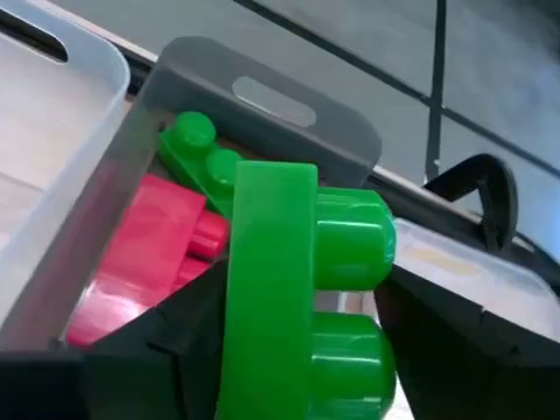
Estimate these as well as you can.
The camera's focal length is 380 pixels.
(1) Quick one: the green brick at (294, 268) or the red brick at (142, 252), which is farther out from the camera?
Solution: red brick
(2) what depth is the surface at (443, 344) at
Answer in centimetres. Roughly is fine. Number only.
Solution: 7
(3) Of the surface at (35, 160) and the surface at (391, 79), which is a longer way from the camera?
Solution: surface at (391, 79)
(4) From the viewpoint of this shot, is the surface at (182, 385) under 4cm away? Reply YES or NO.
Solution: NO
(5) I want to know how far the surface at (306, 366) is from the camera. Answer in centimetres. Roughly is fine. Number only.
Solution: 8
(6) How distant is the green brick at (294, 268) from the red brick at (142, 252)? Answer in centimetres. Roughly is fine. Number only.
Solution: 14
(7) Say the depth of the surface at (478, 89). Answer in centimetres. Roughly is fine. Number only.
Solution: 212
(8) Estimate how far from the lens the surface at (280, 37) is. Answer in centimetres. Roughly is fine. Number only.
Solution: 167
